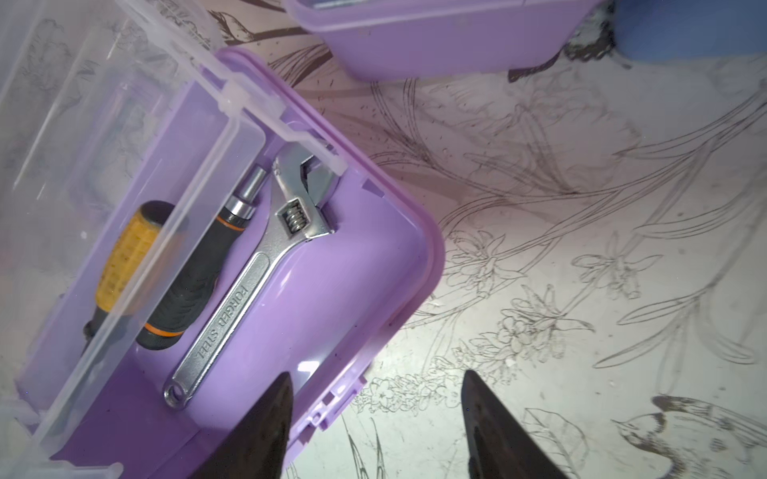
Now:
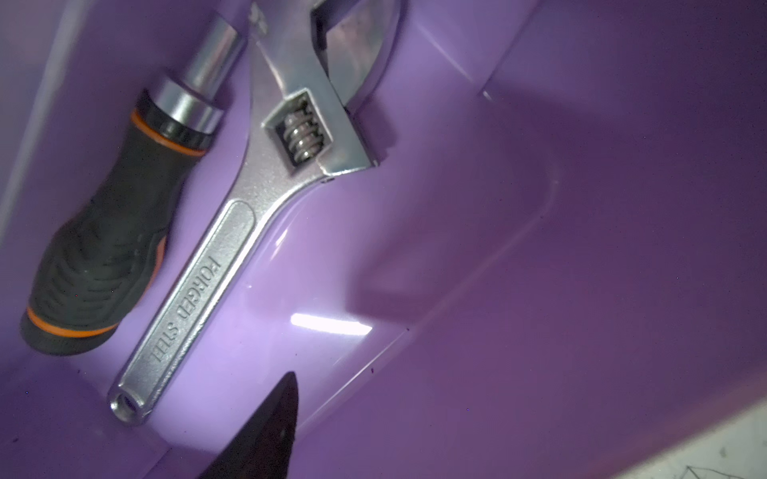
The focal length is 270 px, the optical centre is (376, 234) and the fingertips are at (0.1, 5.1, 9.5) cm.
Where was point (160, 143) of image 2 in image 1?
[225, 225]
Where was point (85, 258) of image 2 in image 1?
[182, 288]
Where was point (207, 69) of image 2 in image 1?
[250, 189]
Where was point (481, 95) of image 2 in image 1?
[382, 199]
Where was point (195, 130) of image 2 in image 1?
[242, 218]
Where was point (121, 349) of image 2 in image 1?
[176, 353]
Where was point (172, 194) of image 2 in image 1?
[224, 253]
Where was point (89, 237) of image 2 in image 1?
[185, 276]
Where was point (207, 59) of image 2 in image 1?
[250, 184]
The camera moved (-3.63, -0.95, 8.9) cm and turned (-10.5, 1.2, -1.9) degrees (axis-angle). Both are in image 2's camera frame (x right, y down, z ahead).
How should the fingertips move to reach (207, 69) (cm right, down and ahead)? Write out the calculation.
In image 1: (250, 189)
Lens distortion: small, but non-square pixels can throw off triangulation
Estimated depth ≈ 9.5 cm
Right of the camera ≈ -6.0 cm
Down from the camera ≈ -5.4 cm
Offset = (right, down, depth) - fingertips = (-6.0, -5.4, 9.5) - (0.1, 5.1, 9.5) = (-6.1, -10.5, 0.0) cm
If I closed now, would that point be between the fingertips? no
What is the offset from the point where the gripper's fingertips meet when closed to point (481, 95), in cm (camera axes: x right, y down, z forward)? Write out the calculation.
In image 1: (382, 199)
Lens distortion: small
With the camera's turn undone = (382, 199) rotated by (10.5, -1.2, 1.9) degrees = (379, 147)
Shift in x = 379 - 481 = -102 px
Pixels from centre = 379 - 376 = 3 px
Depth = (focal length * move right - pixels from centre * move ahead) / shift = (270 * (-3.63) - 3 * 8.9) / (-102) = (-980.1 - 26.7) / (-102) = -1006.8 / (-102) = 9.9 cm
Right of the camera ≈ 3.9 cm
Down from the camera ≈ -4.8 cm
Offset = (right, down, depth) - fingertips = (3.9, -4.8, 9.9) - (0.1, 5.1, 9.5) = (3.8, -9.9, 0.4) cm
If I closed now, would that point be between the fingertips? no
